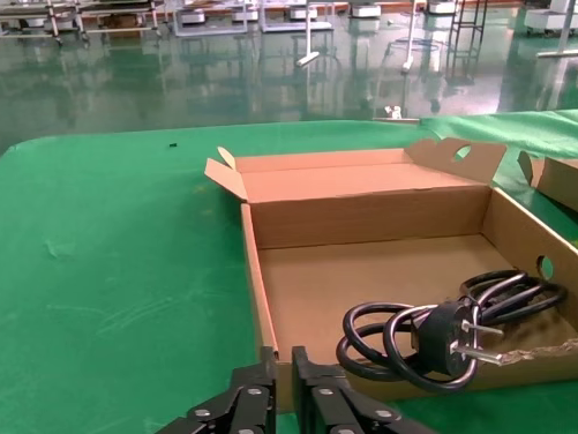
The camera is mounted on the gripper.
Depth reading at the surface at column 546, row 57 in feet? 12.5 ft
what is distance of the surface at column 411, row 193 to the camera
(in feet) 1.4 ft
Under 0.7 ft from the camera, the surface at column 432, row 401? no
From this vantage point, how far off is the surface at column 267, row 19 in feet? 15.9 ft
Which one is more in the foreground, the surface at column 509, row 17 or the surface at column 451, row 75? the surface at column 451, row 75
